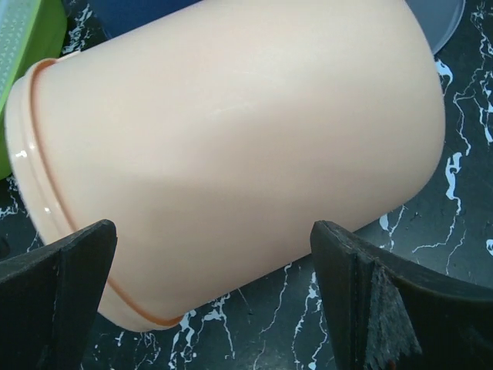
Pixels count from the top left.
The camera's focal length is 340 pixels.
Input: Along the approach vector, what's the offset from the TCP to the container at (227,146)? Reply in plain English.
Output: Looking down the gripper's axis, the fingertips are behind the container at (227,146) by 5cm.
